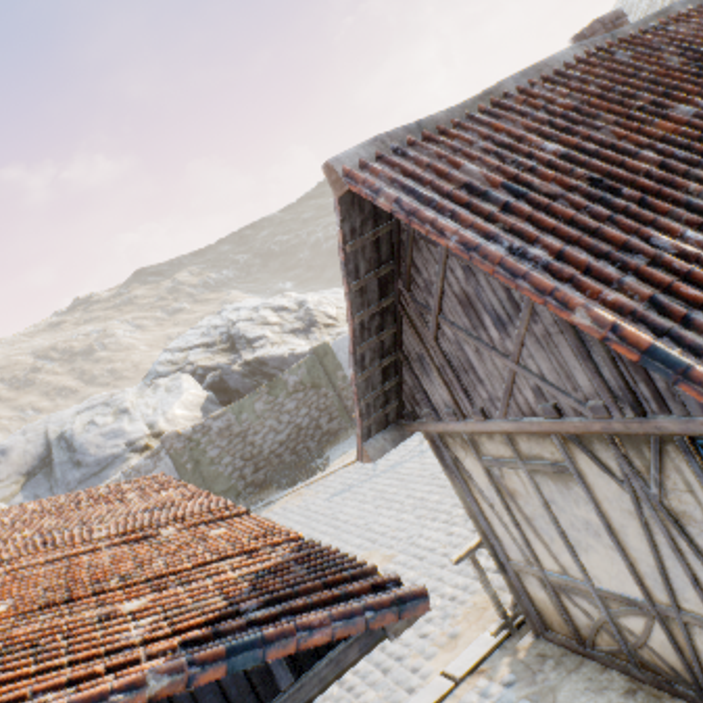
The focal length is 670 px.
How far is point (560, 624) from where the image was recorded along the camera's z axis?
347 inches

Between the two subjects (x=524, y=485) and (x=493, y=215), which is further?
(x=524, y=485)

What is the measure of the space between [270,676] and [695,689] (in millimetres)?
4751

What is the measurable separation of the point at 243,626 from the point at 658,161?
4.64m

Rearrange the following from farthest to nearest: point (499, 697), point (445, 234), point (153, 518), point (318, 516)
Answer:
1. point (318, 516)
2. point (153, 518)
3. point (499, 697)
4. point (445, 234)

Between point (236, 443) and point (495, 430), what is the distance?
1796 cm

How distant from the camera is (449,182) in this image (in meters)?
5.50

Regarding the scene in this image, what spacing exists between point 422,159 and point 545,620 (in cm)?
611

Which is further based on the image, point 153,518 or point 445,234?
point 153,518

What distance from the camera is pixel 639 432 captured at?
5433 mm

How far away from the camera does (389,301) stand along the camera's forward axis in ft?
23.9

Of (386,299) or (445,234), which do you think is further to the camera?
(386,299)

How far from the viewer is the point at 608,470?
646cm

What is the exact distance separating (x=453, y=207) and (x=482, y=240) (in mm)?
419

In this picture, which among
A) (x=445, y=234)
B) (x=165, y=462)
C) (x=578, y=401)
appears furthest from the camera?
(x=165, y=462)

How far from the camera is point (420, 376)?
7.91 metres

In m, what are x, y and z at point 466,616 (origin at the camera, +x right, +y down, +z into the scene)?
(1.57, 3.64, 10.62)

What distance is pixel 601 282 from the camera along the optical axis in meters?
4.54

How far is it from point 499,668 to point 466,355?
14.6 ft

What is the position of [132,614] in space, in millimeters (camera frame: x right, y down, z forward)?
(-1665, 1906, 5325)

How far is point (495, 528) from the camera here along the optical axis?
8.91 meters

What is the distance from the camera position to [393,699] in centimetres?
974

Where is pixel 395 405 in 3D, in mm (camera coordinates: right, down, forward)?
(507, 592, 8595)
